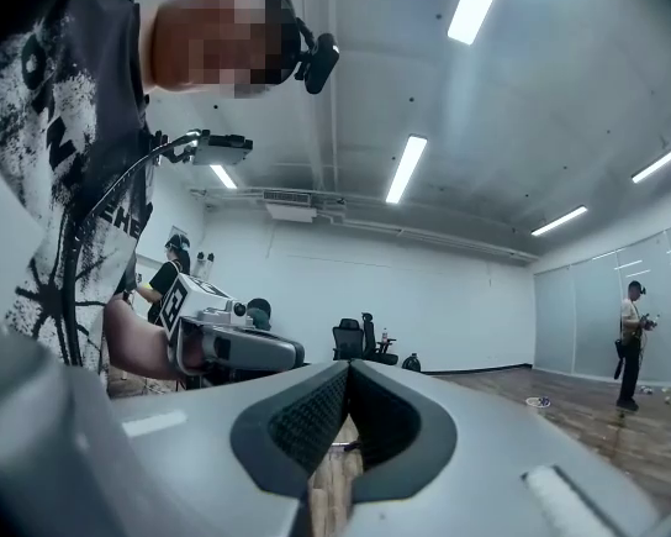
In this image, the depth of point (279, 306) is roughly 3.73 m.
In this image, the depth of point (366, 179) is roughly 3.43 m.
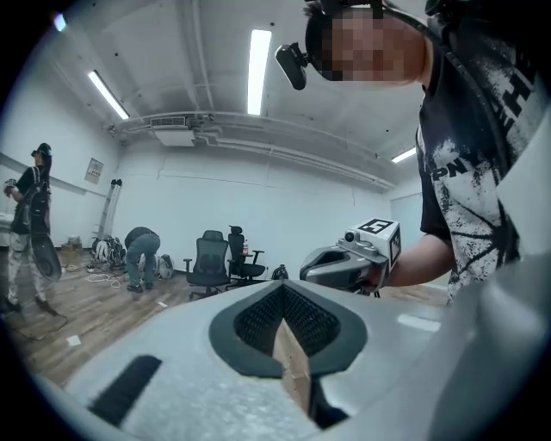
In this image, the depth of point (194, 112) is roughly 1.70 m.
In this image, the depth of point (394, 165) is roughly 3.22 m.
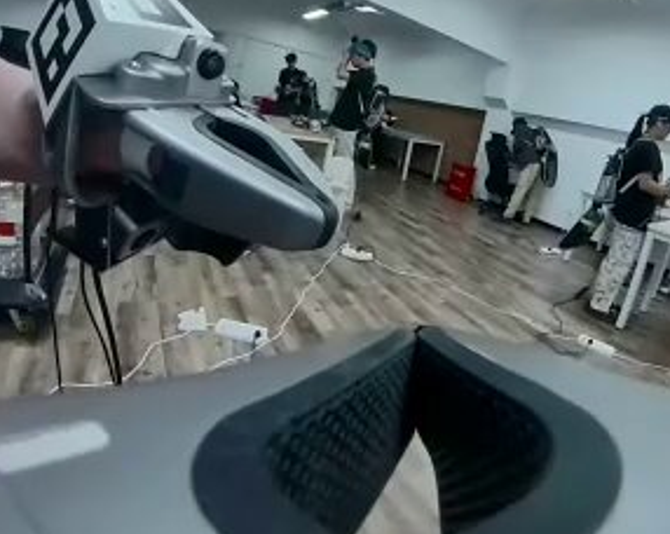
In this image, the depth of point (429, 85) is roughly 5.38 m.
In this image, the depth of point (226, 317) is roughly 1.89 m.
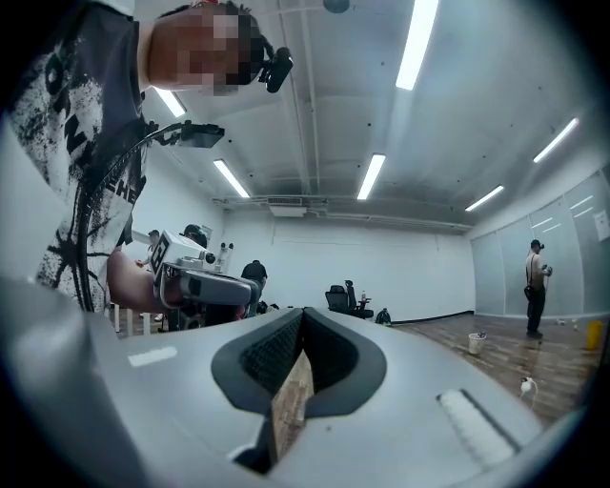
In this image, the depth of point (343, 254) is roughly 4.00 m.
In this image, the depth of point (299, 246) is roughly 4.20 m.
